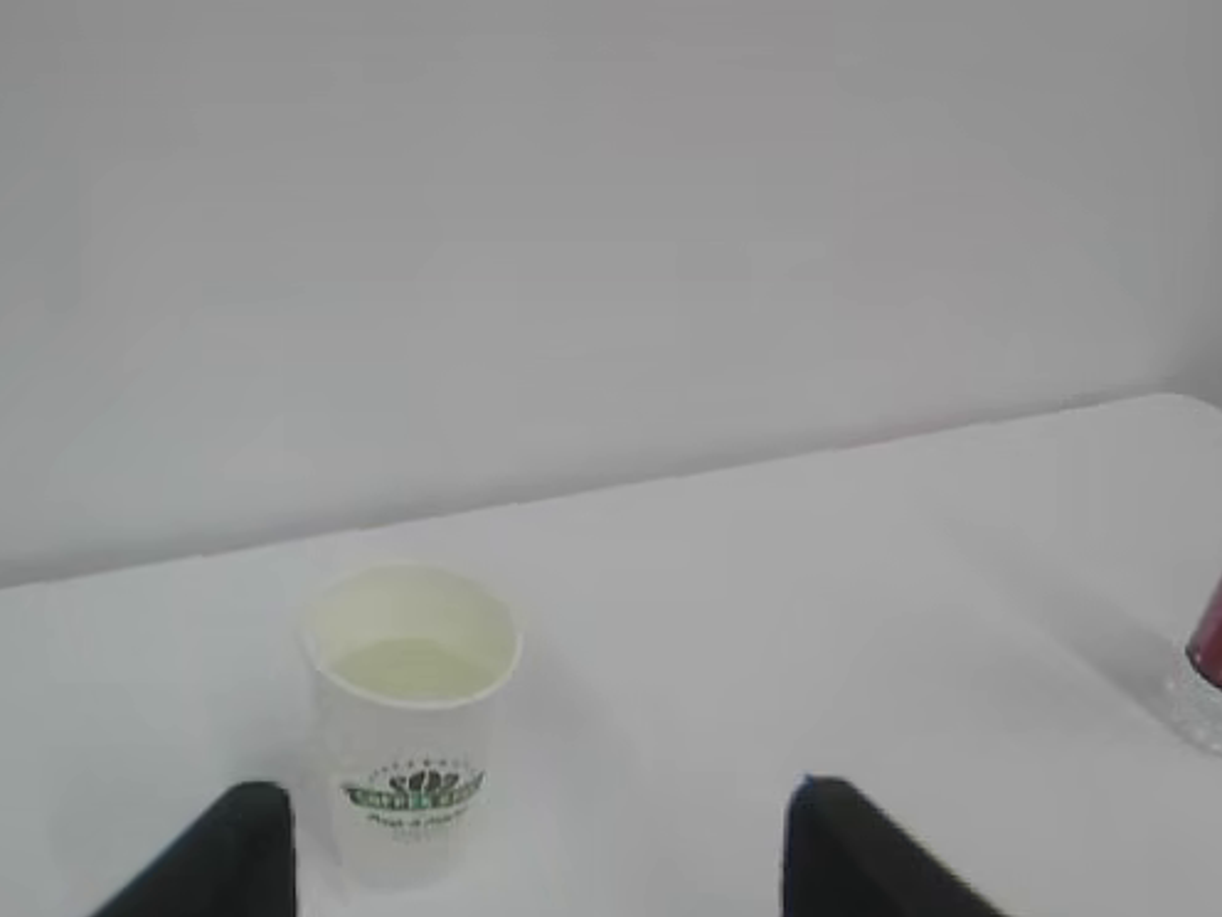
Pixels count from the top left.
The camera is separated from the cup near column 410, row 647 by 18.9 inches.
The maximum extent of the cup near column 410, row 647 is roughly 5.1 inches.
